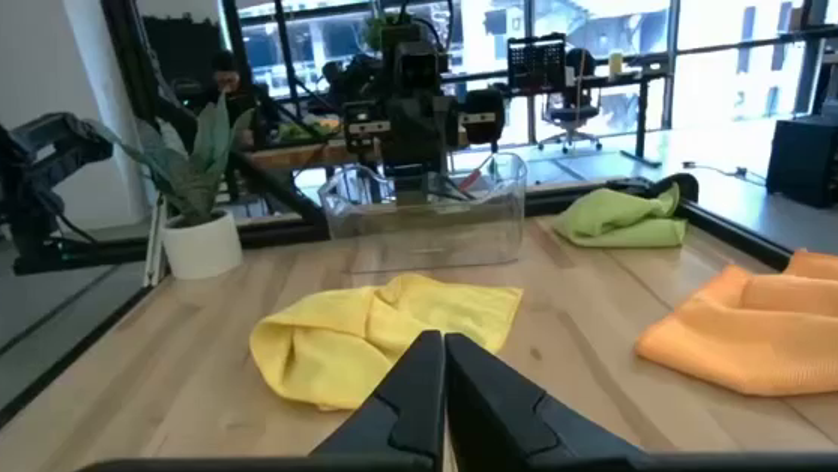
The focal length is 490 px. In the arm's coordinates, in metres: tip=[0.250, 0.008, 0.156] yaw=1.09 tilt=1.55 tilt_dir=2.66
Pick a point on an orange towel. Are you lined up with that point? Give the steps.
Orange towel: pixel (772, 335)
Where the gripper would land if it went straight down: below the picture
Gap right in the picture ≈ 0.248 m
Gap up in the picture ≈ 0.227 m
Picture right, in the arm's axes = (cos(yaw), sin(yaw)) = (cos(1.09), sin(1.09)) = (0.462, 0.887)
Picture up, in the arm's axes = (-sin(yaw), cos(yaw)) = (-0.887, 0.462)
Move = gap right · picture right + gap up · picture up = 0.248 · (0.462, 0.887) + 0.227 · (-0.887, 0.462) = (-0.087, 0.325) m
Target = tip + move = (0.250, 0.008) + (-0.087, 0.325) = (0.163, 0.333) m
Length of the move = √((-0.087)² + 0.325²) = 0.336 m
Lined up (within 0.02 m)? 0.336 ≥ 0.02, so no
